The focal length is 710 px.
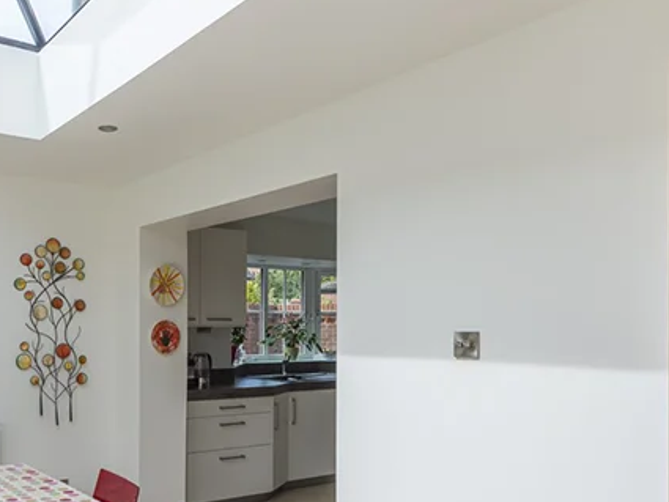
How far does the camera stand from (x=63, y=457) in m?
4.09

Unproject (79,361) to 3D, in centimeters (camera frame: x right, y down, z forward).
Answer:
(-160, 69, 420)

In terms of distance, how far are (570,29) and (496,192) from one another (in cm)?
50

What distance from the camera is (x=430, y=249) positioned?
2.58m

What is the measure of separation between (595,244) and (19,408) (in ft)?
10.6

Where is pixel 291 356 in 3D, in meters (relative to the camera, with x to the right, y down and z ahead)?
(-0.43, 0.99, 6.67)

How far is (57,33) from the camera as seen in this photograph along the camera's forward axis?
10.2ft

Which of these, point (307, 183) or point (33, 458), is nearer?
point (307, 183)

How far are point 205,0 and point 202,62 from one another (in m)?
0.28

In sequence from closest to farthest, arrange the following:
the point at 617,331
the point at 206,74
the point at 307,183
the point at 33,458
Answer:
the point at 617,331 < the point at 206,74 < the point at 307,183 < the point at 33,458

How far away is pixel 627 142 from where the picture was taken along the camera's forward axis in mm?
2157

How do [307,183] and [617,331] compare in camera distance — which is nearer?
[617,331]

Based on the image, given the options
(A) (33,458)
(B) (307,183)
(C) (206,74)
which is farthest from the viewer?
(A) (33,458)

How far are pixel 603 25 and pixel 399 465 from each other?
4.97 feet

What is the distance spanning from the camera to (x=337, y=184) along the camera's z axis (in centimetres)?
299

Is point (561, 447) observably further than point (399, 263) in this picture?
No

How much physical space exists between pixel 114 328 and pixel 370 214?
230 cm

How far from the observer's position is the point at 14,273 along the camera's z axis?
12.9 feet

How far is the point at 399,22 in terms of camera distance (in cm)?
228

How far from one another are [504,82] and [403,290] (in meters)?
0.75

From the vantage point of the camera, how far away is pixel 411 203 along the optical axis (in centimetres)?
266

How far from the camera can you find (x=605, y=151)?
7.21 ft

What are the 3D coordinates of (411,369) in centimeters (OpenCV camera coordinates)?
(24, 42, 260)
